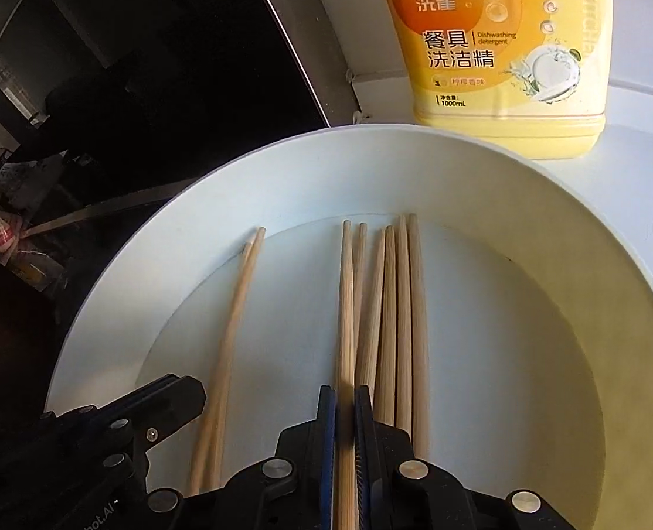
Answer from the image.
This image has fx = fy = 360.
From where the picture was taken, the yellow dish detergent bottle at (499, 46) is about 0.157 metres away.
From where the picture was taken, the spot at pixel (436, 327) is about 0.157 metres away.
From where the picture was taken, the spot at pixel (286, 252) is about 0.215 metres away.
From where the picture was taken, the spot at pixel (400, 150) is about 0.166 metres away.
From where the picture was taken, the spot at pixel (378, 486) is about 0.068 metres away.
